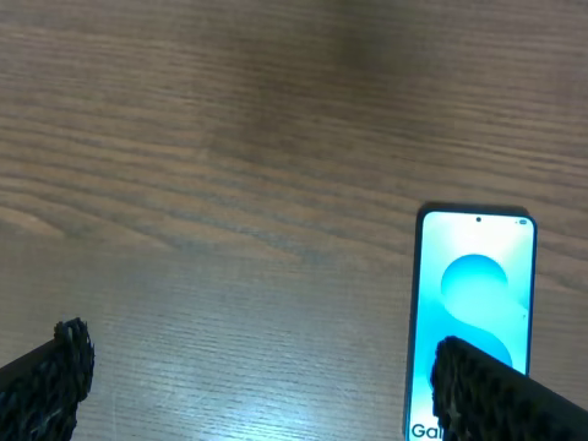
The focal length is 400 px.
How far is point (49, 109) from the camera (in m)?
0.273
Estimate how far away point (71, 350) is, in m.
0.092
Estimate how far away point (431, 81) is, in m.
0.268
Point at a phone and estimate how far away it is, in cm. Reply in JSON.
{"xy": [474, 255], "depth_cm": 25.7}
